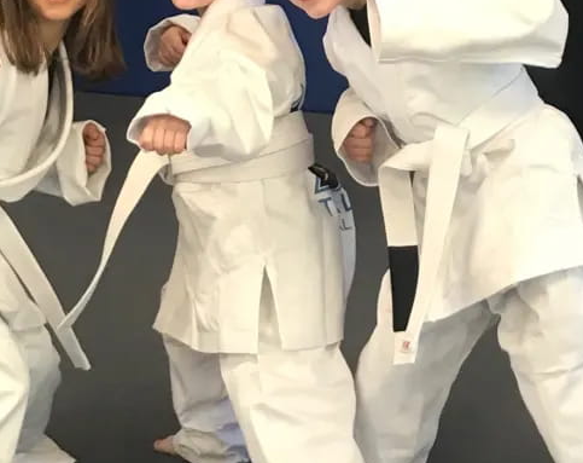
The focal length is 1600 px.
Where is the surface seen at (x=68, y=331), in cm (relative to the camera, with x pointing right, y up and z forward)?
(-36, -16, 260)

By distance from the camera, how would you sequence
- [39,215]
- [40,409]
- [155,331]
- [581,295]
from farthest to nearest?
[39,215] > [155,331] > [40,409] > [581,295]

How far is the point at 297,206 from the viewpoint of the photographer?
246 cm

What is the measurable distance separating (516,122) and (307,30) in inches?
116

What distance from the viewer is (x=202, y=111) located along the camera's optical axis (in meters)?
2.14

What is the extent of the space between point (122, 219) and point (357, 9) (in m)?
0.50

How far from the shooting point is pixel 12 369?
2437 mm

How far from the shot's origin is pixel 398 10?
2.06 metres

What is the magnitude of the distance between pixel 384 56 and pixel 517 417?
112 cm

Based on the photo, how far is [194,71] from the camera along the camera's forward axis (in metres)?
2.28

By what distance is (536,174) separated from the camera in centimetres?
221

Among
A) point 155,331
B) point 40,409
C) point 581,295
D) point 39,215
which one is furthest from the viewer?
point 39,215

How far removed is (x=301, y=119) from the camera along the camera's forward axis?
2.51m

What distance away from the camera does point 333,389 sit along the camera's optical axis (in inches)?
94.7

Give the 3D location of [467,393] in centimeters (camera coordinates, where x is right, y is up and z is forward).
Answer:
(34, -31, 312)

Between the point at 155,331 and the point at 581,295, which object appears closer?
the point at 581,295

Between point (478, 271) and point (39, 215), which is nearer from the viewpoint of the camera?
point (478, 271)

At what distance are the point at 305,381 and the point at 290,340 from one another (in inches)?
2.6

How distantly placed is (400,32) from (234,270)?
0.54m

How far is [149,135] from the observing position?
208 centimetres

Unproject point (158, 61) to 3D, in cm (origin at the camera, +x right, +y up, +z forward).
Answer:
(-22, 29, 269)

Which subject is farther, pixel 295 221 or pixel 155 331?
pixel 155 331

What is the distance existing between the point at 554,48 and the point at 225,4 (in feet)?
1.85
